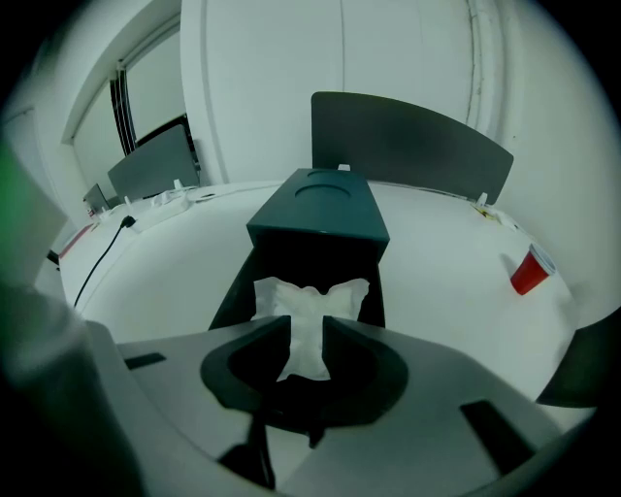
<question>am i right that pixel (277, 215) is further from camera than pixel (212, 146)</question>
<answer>no</answer>
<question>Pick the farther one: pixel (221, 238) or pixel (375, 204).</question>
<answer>Pixel (221, 238) sits farther back.</answer>
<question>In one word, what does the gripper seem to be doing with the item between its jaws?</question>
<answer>Holding</answer>
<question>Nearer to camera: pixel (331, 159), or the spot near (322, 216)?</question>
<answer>The spot near (322, 216) is the nearer one.</answer>
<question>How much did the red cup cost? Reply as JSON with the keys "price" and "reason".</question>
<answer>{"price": null, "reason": "The photo can't show what the cup cost."}</answer>
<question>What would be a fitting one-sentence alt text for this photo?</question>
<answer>A fisheye wrist-camera view of a gripper at a white table with a dark teal box-like object and a red cup lying on its side.</answer>
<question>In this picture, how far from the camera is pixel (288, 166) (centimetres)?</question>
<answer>Close to 51.4 centimeters.</answer>
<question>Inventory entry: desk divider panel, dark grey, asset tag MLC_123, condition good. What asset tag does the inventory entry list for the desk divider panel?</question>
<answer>Asset tag MLC_123</answer>
